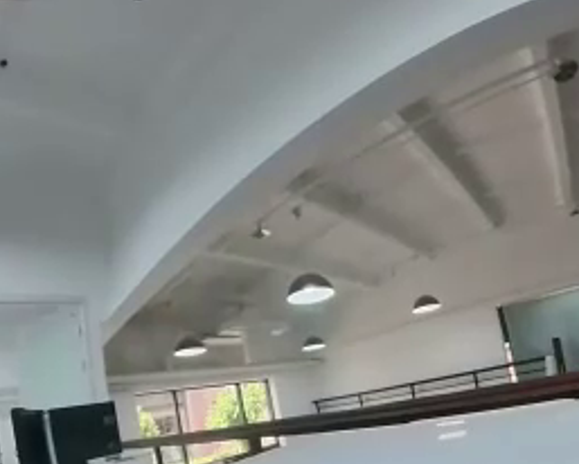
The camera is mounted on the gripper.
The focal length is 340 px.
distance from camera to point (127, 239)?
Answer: Roughly 299.9 cm.
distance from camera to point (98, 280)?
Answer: Roughly 331.8 cm.
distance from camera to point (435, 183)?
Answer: Roughly 456.1 cm.
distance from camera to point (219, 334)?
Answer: Roughly 530.4 cm.
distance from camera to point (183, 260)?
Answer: Roughly 244.4 cm.
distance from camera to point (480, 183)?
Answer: Roughly 461.3 cm.
